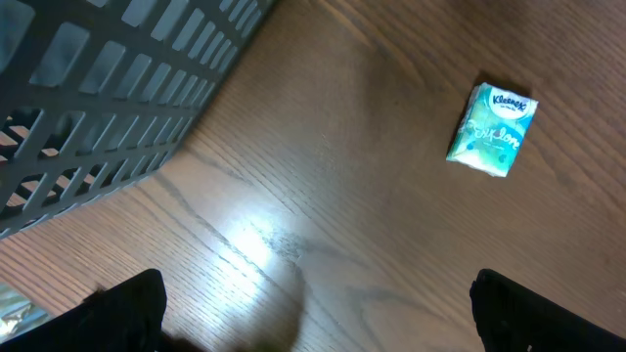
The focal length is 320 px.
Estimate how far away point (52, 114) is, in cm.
13.4
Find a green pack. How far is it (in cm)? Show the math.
Location: (493, 129)
Edge pixels: (477, 168), (507, 91)
Size in the image = sqrt((507 - 477)**2 + (168 - 91)**2) = 83 px
Real size ~ 7.3 cm
Distance = focal length * real size / size in the image = 320 * 7.3 / 83 = 28.1 cm
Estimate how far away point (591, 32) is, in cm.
29.7
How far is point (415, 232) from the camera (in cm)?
32.7
